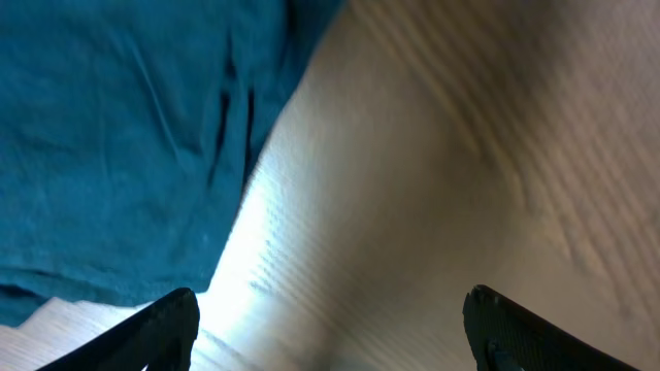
Quick one: lateral offset from the jaws to the cloth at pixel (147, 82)? (Unit: centimetres) A rough figure will do. Tell me briefly.
Close to 11 cm left.
How far forward must the end effector still travel before its fingertips draw even with the cloth? (Unit: centimetres) A rough figure will do. Tell me briefly.
13 cm along the approach axis.
Up or down, and how much, to bring the fingers in line with the cloth in the wrist camera picture? (Unit: centimetres) A rough figure will do. Tell me briefly.
Shift 4 cm up to line up.
